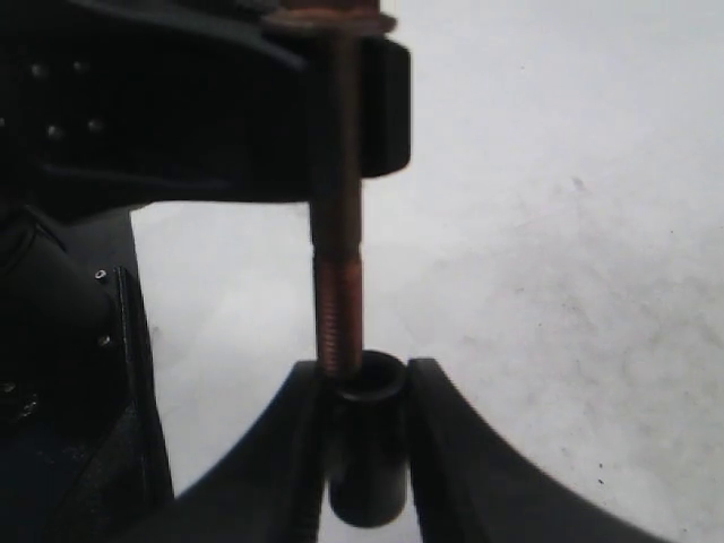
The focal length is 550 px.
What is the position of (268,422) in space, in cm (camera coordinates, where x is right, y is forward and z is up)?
(-1.5, 9.0, -2.8)

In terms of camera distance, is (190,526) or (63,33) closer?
(190,526)

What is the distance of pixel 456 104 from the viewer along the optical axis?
1.602 ft

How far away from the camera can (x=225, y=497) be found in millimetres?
70

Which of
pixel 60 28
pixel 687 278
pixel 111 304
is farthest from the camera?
pixel 111 304

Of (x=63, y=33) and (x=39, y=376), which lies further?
(x=39, y=376)

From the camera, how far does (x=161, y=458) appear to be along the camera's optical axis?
1.097 feet

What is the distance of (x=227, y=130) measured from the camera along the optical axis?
9.3cm

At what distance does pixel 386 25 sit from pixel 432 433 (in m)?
0.063

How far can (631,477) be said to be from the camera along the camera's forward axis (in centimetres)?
25.9

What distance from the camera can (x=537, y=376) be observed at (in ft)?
0.996

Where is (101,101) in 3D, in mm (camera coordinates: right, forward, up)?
(-56, 119, 31)

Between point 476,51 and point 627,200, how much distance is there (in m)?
0.239

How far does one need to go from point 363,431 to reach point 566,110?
399 mm

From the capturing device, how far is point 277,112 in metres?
0.083

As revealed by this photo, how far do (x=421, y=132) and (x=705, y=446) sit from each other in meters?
0.309

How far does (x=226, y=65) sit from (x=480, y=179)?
350mm

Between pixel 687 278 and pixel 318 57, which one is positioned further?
pixel 687 278

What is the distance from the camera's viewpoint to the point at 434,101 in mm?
501

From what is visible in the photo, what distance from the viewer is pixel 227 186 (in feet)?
0.319

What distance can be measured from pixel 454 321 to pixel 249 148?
0.881 ft

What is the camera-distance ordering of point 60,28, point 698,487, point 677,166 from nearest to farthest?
point 60,28 < point 698,487 < point 677,166

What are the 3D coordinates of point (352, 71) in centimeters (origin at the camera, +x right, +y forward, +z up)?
(-0.2, 8.3, 2.6)
